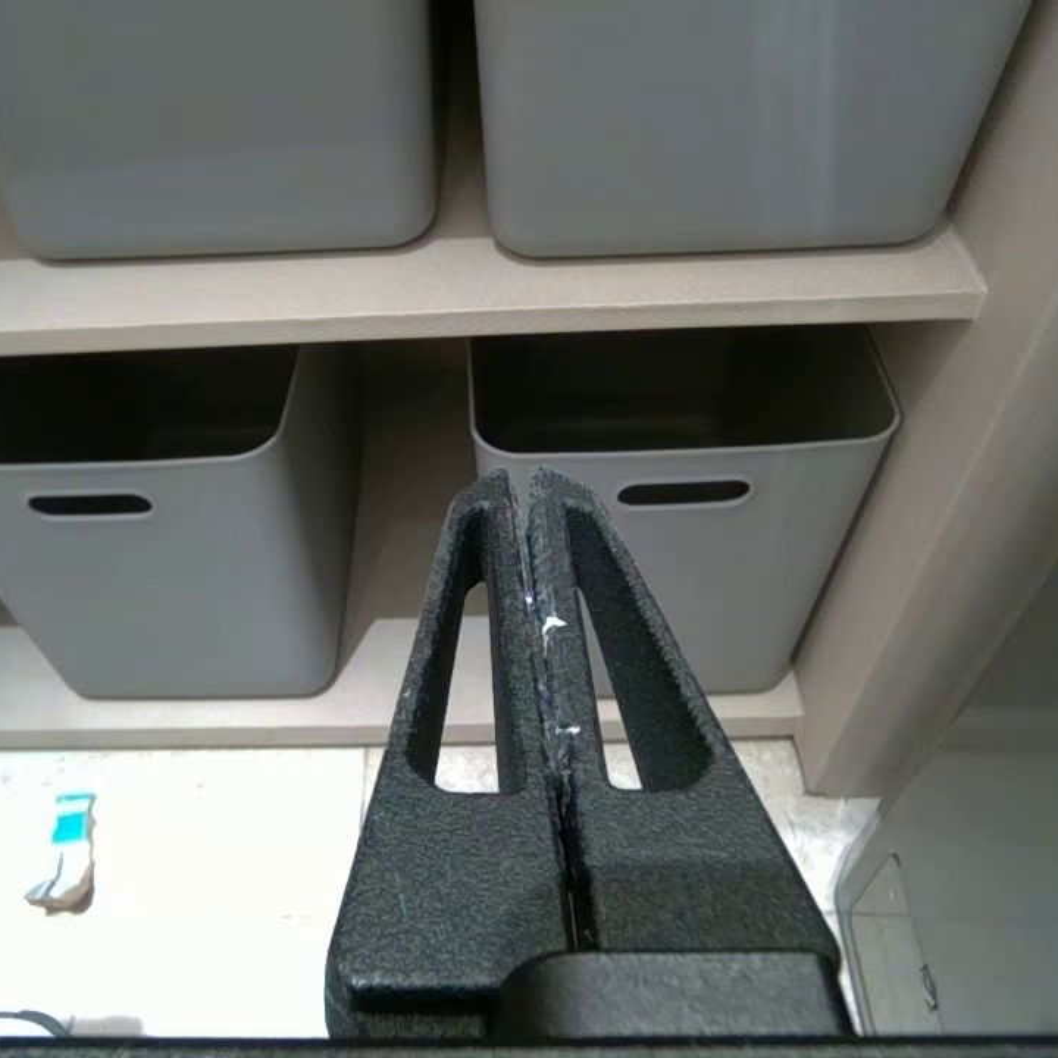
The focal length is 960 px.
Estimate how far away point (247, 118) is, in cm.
45.2
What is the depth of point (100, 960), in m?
0.711
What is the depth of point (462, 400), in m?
1.030
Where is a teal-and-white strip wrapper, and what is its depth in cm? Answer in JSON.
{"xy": [62, 867], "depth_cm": 75.7}
